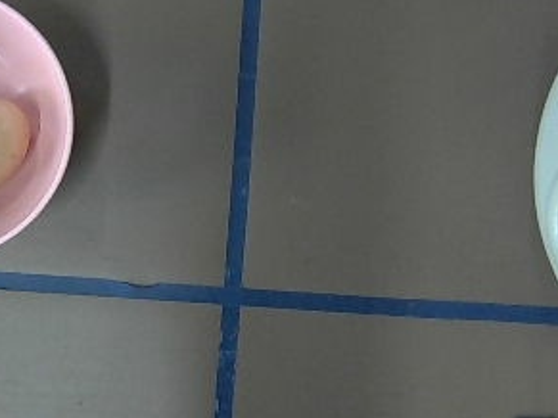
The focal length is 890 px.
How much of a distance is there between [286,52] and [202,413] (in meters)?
0.204

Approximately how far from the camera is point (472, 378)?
0.517 meters

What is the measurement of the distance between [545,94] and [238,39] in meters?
0.171

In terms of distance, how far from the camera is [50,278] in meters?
0.483

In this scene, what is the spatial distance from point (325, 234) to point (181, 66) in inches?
4.80

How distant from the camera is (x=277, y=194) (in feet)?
1.617

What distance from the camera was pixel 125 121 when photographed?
0.479m

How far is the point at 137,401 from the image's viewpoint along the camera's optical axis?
1.628 feet

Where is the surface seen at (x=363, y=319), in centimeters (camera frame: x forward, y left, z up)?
(50.6, -4.5, -6.0)

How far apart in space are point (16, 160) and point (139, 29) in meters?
0.098

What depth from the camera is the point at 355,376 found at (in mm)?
509

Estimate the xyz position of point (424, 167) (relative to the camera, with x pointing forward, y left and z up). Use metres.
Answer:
(0.501, -0.079, 0.023)

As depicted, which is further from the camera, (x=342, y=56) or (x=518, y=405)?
(x=518, y=405)

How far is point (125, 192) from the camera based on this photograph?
1.585 feet

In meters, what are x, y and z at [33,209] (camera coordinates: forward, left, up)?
(0.427, 0.120, -0.001)

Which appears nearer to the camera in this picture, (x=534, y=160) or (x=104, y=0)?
(x=104, y=0)

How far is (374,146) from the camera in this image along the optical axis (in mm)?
496

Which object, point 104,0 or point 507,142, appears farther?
point 507,142

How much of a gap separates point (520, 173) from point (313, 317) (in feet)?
0.454

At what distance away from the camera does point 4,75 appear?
0.459 metres

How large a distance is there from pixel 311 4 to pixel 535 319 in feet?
0.697
